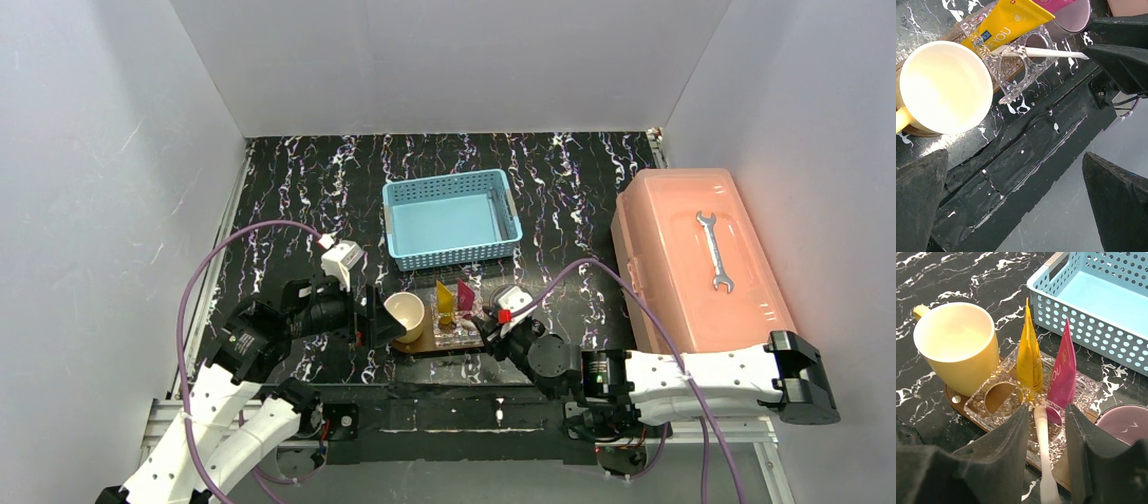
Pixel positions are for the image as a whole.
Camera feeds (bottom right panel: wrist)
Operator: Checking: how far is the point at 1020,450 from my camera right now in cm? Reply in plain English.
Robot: From where the picture was taken, the point at 1020,450 is about 9.8 centimeters away.
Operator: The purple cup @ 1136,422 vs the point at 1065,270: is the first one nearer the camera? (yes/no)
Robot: yes
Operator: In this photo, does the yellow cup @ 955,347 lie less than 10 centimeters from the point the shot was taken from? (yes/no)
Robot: no
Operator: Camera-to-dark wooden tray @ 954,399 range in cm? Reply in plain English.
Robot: The dark wooden tray @ 954,399 has a depth from the camera of 31.7 centimeters.
